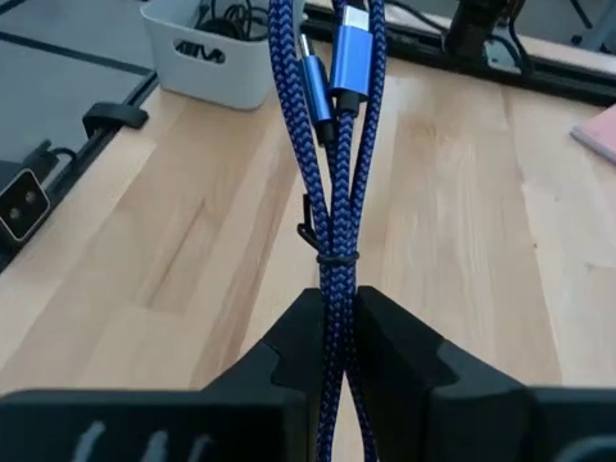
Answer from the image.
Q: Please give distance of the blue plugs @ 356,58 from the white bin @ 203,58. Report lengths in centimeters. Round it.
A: Close to 37 centimeters.
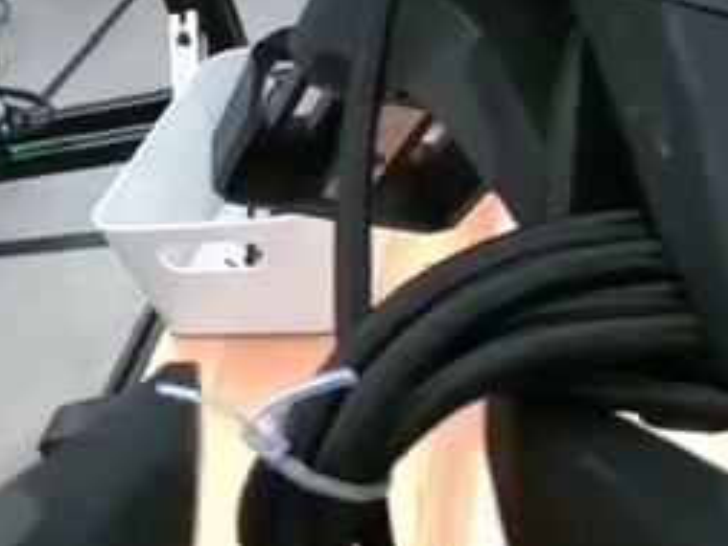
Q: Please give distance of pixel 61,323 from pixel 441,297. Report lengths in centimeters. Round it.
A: Close to 200 centimeters.
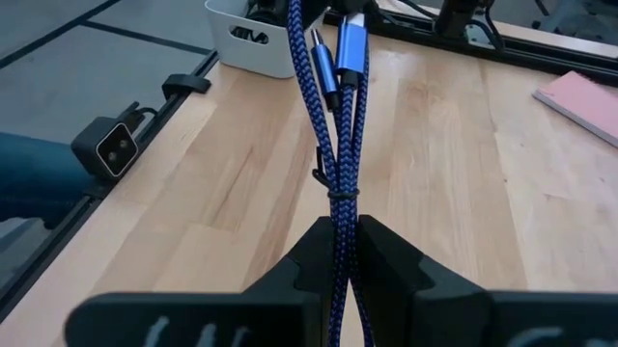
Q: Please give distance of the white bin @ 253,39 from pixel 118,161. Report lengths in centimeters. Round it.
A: Close to 24 centimeters.
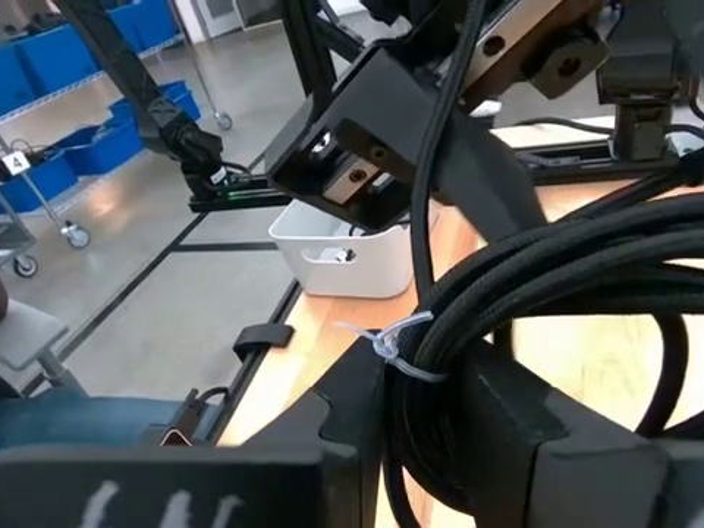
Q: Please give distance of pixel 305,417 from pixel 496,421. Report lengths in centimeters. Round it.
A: Close to 3 centimeters.
